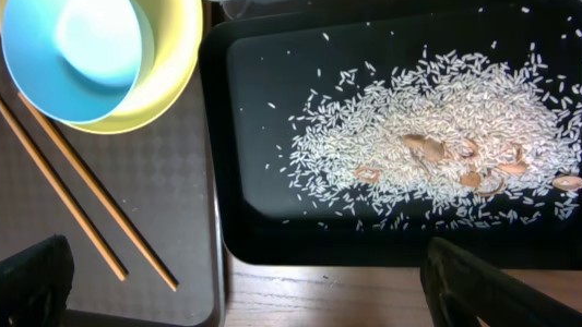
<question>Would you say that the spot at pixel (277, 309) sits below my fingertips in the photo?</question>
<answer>Yes.</answer>
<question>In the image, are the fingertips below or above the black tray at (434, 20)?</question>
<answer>The fingertips appear below the black tray at (434, 20) in the image.</answer>
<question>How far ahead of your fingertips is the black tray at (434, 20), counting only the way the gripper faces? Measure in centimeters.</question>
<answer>Only counting the approach direction, the black tray at (434, 20) is forward of the fingertip plane by 19.0 centimeters.</answer>
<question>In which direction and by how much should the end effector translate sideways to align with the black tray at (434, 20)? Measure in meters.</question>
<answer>The side-to-side move that centers the gripper on the black tray at (434, 20) is 0.134 meters to the right.</answer>
